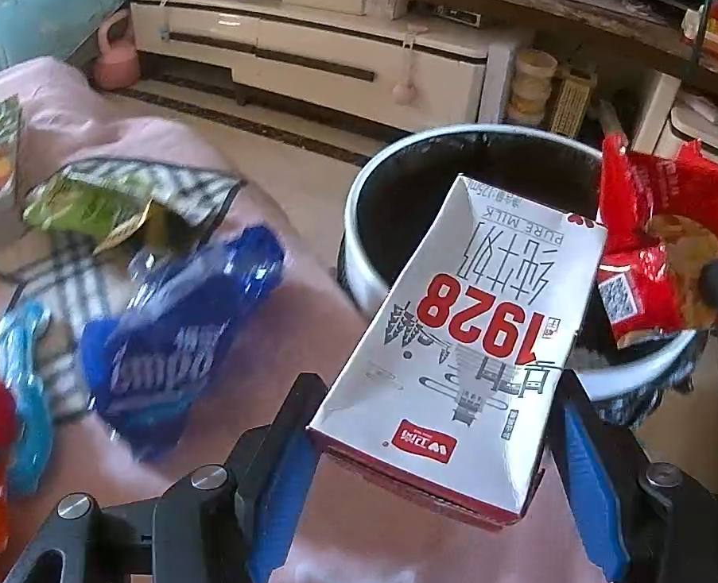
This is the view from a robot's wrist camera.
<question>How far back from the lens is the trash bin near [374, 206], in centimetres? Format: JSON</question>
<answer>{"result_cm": 27.1}</answer>
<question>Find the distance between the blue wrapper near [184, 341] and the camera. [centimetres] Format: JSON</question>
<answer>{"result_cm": 17.8}</answer>
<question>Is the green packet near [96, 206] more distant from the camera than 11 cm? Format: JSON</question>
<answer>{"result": true}</answer>
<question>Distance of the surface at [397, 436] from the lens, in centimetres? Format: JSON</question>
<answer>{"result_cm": 10.0}</answer>
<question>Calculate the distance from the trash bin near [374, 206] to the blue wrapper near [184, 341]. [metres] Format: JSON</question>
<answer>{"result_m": 0.137}</answer>
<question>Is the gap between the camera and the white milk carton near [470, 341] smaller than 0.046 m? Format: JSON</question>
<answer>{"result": false}</answer>
